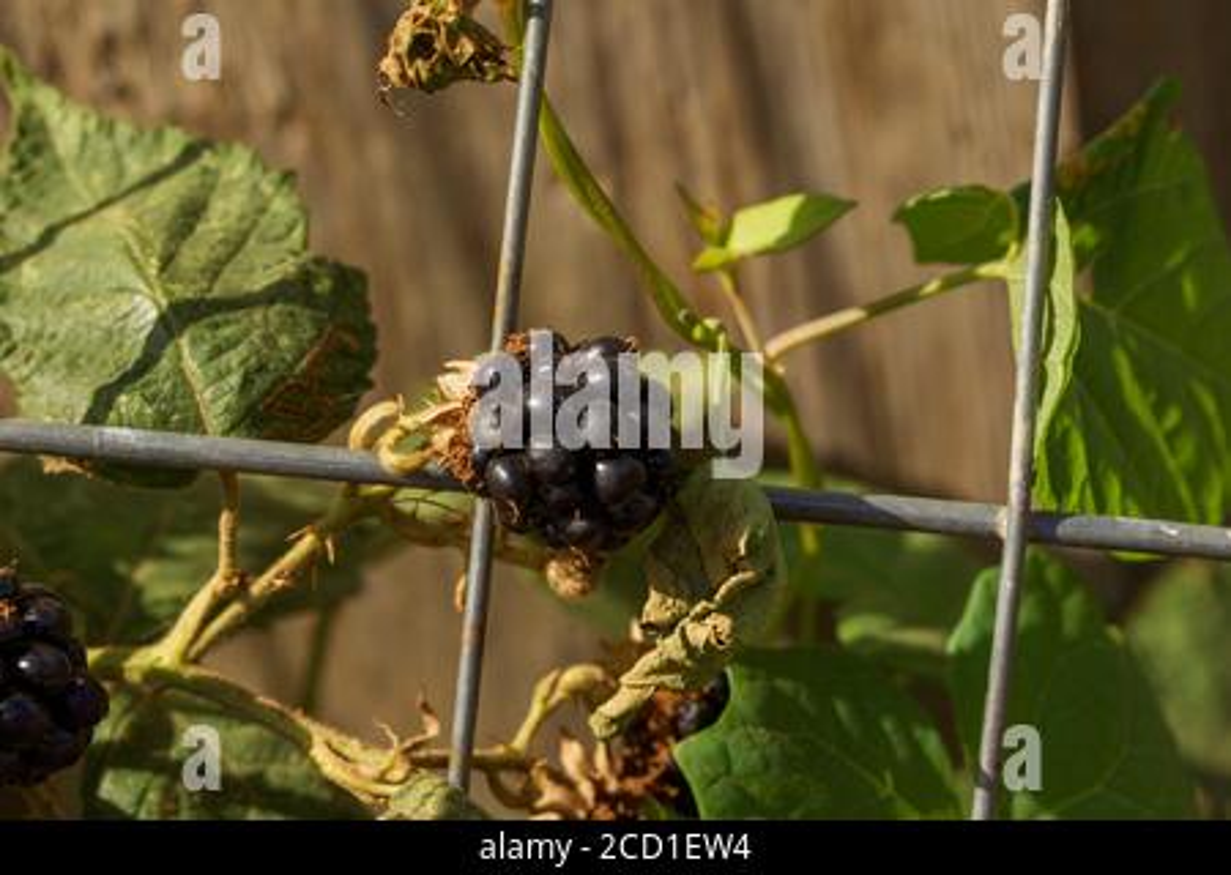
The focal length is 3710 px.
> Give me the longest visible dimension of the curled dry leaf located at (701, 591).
0.027 m
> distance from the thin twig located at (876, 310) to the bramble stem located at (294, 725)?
0.076 m
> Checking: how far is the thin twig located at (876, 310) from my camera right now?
0.390 m
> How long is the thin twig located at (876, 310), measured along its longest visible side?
0.027 m
